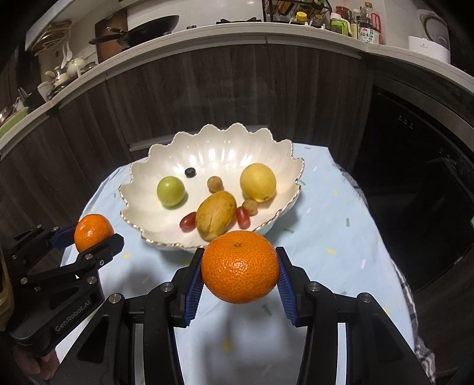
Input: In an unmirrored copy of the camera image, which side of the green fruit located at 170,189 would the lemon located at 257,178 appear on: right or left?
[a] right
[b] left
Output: a
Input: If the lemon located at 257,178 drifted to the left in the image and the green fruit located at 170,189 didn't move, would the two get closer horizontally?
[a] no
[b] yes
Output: b
